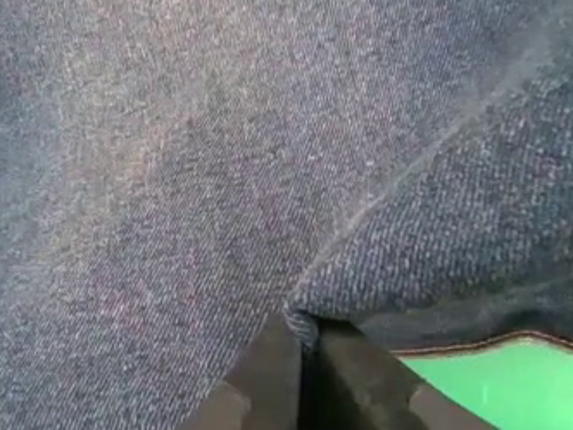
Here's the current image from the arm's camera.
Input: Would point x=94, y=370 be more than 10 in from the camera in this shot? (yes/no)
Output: no
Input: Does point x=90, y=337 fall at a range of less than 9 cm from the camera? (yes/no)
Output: no
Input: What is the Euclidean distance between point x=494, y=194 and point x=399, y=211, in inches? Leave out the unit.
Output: 0.6
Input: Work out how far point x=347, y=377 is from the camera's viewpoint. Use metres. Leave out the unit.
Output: 0.074
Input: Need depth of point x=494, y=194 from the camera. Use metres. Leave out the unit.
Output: 0.091
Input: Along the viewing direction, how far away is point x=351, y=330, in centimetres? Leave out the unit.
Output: 9.0
